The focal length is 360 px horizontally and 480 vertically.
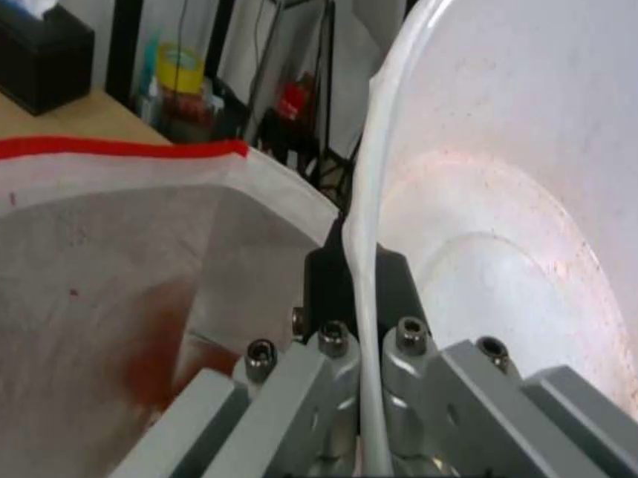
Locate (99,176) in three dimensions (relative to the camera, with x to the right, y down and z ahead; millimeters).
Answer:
(-129, -28, 211)

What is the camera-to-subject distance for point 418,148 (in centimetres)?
18.3

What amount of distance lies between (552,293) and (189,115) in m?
0.954

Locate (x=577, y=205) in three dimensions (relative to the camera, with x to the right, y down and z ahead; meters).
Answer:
(0.147, -0.014, 0.205)

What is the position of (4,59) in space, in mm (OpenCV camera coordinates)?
(-489, -209, 557)

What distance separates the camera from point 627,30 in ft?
0.545

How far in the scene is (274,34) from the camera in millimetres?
1701

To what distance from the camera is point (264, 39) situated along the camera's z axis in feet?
5.628

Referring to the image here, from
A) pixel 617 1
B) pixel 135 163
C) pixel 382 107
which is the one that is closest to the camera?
pixel 382 107

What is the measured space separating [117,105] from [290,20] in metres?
1.345

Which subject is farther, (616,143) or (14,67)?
(14,67)

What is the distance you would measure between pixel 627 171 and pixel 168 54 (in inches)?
38.43

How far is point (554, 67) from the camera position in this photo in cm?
17.9

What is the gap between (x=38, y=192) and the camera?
0.623 feet

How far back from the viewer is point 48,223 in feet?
0.655

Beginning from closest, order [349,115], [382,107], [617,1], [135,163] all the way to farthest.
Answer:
[382,107] → [617,1] → [135,163] → [349,115]

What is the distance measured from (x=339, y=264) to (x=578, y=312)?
0.523ft

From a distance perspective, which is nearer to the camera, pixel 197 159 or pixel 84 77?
pixel 197 159

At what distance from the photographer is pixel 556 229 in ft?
0.677

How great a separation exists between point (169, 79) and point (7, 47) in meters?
0.390

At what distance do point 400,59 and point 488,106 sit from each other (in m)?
0.089

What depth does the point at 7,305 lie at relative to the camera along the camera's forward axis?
19.9 centimetres

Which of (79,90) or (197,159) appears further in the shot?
(79,90)
